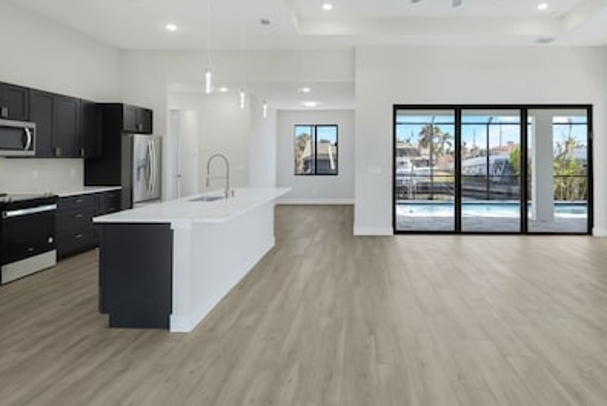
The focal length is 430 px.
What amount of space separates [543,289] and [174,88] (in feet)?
25.7

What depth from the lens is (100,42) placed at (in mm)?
7049

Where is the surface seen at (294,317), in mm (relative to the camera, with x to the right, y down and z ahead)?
(-48, 930, 3761)

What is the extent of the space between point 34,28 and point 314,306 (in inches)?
201

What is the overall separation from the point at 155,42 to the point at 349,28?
3.10 m

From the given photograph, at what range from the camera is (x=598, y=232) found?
682 centimetres

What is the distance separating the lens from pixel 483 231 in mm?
7216

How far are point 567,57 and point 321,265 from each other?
5319 mm

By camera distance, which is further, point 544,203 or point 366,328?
point 544,203

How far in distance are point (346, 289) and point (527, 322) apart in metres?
1.71

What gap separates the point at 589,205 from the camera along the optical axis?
688 centimetres

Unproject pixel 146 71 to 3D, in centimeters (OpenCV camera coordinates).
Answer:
(-263, -227, 756)

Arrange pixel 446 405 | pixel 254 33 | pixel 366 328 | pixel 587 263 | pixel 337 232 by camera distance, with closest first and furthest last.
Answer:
1. pixel 446 405
2. pixel 366 328
3. pixel 587 263
4. pixel 254 33
5. pixel 337 232

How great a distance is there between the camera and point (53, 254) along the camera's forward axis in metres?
5.65

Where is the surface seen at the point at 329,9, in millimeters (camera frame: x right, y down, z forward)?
(383, -2721, 5838)

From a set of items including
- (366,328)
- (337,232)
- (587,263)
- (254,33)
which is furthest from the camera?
(337,232)

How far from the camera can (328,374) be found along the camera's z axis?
280cm

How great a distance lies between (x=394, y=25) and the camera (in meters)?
6.15

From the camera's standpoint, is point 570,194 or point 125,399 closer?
point 125,399

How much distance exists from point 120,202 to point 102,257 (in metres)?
3.48

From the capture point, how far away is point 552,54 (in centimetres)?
657

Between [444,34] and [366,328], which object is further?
[444,34]

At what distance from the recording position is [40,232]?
5418 millimetres
